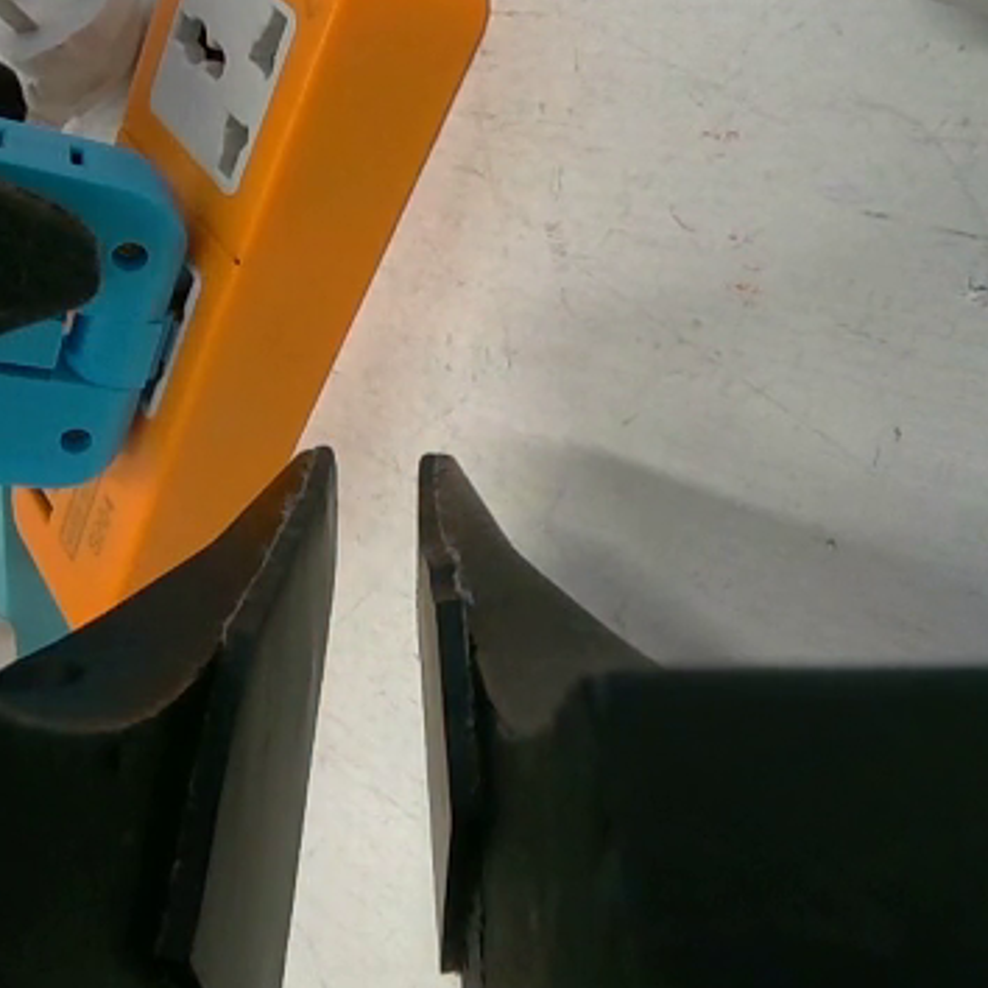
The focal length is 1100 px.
the orange power strip at [316, 34] left/right from fingers (cm) = left by 1
the white plug at [62, 20] side relative to gripper (left/right) = left
estimated depth of the white plug at [62, 20] (cm) = 24
